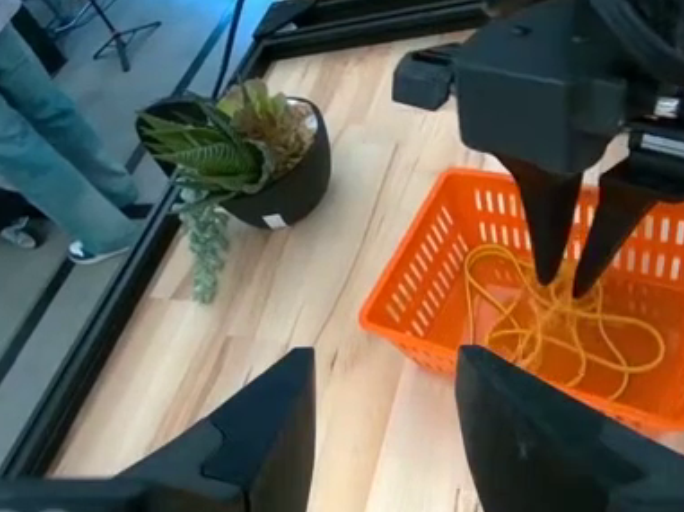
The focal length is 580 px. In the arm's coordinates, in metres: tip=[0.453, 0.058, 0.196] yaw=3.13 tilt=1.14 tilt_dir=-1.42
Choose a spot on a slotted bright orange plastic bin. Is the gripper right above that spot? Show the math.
Slotted bright orange plastic bin: pixel (670, 275)
Where the gripper would land: below the picture
Error right in the picture ≈ 0.109 m
Error up in the picture ≈ 0.142 m
Picture right, in the arm's axes = (cos(yaw), sin(yaw)) = (cos(3.13), sin(3.13)) = (-1.000, 0.012)
Picture up, in the arm's axes = (-sin(yaw), cos(yaw)) = (-0.012, -1.000)
Move = error right × picture right + error up × picture up = 0.109 × (-1.000, 0.012) + 0.142 × (-0.012, -1.000) = (-0.111, -0.141) m
New position = tip + move = (0.453, 0.058) + (-0.111, -0.141) = (0.342, -0.083) m
Length of the move = √((-0.111)² + (-0.141)²) = 0.179 m
Lined up (within 0.02 m)? 0.179 ≥ 0.02, so no
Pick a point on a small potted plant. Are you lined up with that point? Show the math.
Small potted plant: pixel (239, 146)
Where the gripper would land: below the picture
Error right in the picture ≈ -0.112 m
Error up in the picture ≈ 0.259 m
Picture right, in the arm's axes = (cos(yaw), sin(yaw)) = (cos(3.13), sin(3.13)) = (-1.000, 0.012)
Picture up, in the arm's axes = (-sin(yaw), cos(yaw)) = (-0.012, -1.000)
Move = error right × picture right + error up × picture up = -0.112 × (-1.000, 0.012) + 0.259 × (-0.012, -1.000) = (0.109, -0.260) m
New position = tip + move = (0.453, 0.058) + (0.109, -0.260) = (0.562, -0.202) m
Length of the move = √(0.109² + (-0.260)²) = 0.282 m
Lined up (within 0.02 m)? 0.282 ≥ 0.02, so no
